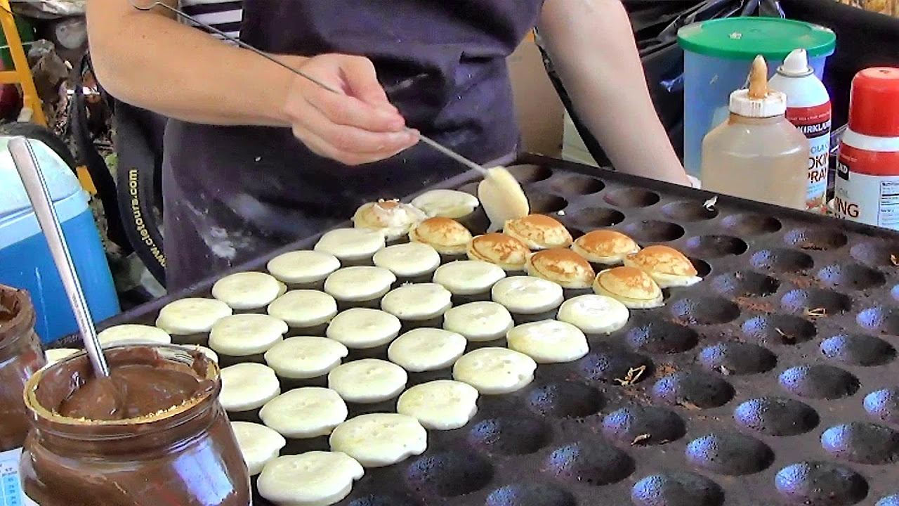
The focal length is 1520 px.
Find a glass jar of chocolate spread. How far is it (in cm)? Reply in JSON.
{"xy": [131, 433], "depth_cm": 69.4}
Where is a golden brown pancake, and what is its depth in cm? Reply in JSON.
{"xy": [605, 247], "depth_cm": 111.9}
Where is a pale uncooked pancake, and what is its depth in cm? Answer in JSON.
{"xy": [381, 438], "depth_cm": 89.4}
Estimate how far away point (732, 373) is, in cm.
95.8
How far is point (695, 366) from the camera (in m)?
0.964
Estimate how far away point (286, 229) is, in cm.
127.6
